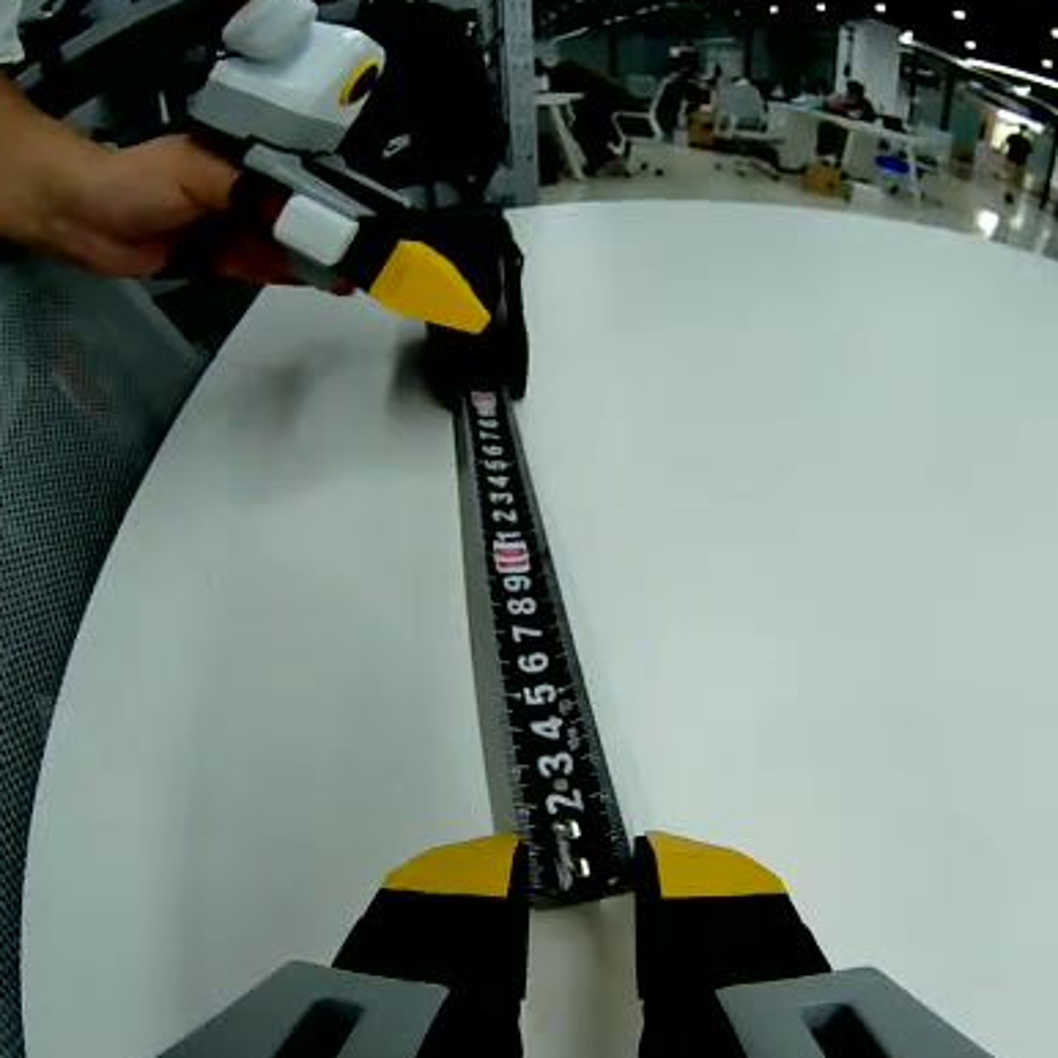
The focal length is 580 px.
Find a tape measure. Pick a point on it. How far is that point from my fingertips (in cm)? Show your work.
Where the fingertips would meet: pixel (603, 809), depth ≈ 12.5 cm
Tape measure: pixel (538, 727), depth ≈ 14.5 cm
Forward = object depth - fingertip depth = 14.5 - 12.5 = 2.0 cm
Right of the fingertips ≈ -1.6 cm
Down from the fingertips ≈ -1.4 cm
Straight-line distance = sqrt(forward^2 + right^2 + down^2) = sqrt(2.0^2 + (-1.6)^2 + (-1.4)^2) = 2.9 cm
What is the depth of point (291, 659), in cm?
16.4
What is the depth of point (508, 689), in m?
0.153
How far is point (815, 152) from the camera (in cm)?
360.3
